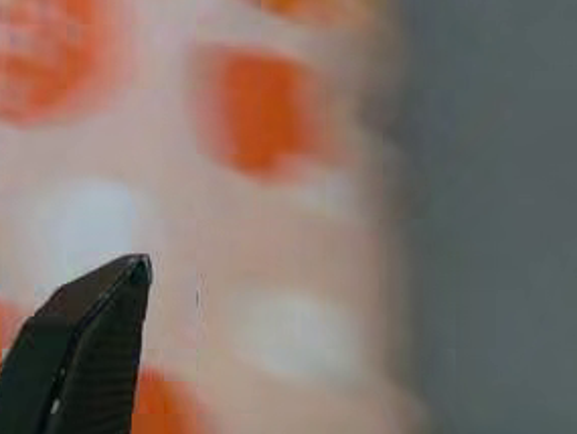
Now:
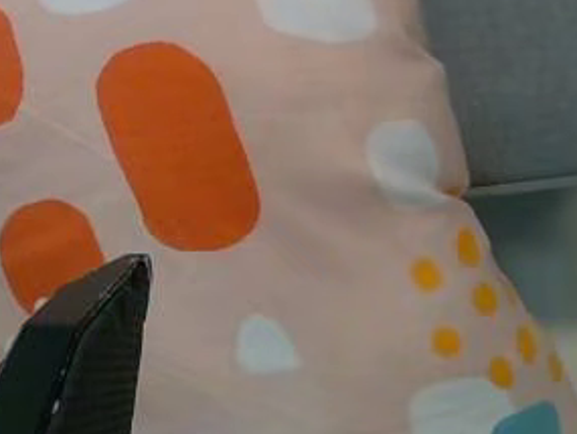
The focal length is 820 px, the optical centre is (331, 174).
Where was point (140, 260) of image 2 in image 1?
on the gripper
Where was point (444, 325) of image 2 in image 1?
out of view
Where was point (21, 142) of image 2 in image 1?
out of view
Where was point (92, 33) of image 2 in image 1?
hidden
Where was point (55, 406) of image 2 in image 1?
on the gripper
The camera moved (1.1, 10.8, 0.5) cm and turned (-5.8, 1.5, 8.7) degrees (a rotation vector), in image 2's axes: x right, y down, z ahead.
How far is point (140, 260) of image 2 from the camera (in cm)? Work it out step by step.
In image 1: it moves with the camera, so can't triangulate
Estimated depth ≈ 10.6 cm
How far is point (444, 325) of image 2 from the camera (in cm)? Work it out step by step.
In image 1: out of view, so can't triangulate
Estimated depth ≈ 28.2 cm
